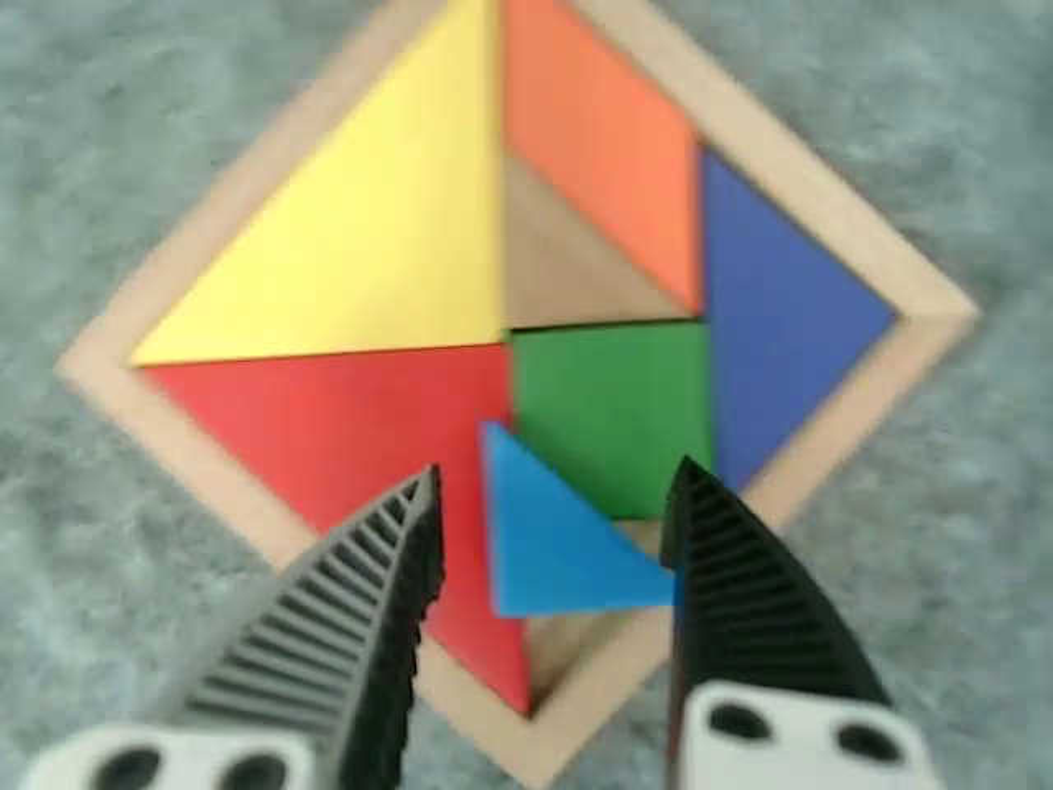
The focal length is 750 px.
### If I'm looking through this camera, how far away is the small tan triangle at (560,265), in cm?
13.1 centimeters.

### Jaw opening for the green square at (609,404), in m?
0.035 meters.

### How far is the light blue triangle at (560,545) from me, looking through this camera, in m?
0.129 meters.

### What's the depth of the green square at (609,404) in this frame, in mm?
131 millimeters.

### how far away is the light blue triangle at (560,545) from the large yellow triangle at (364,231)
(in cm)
6.4 centimeters.

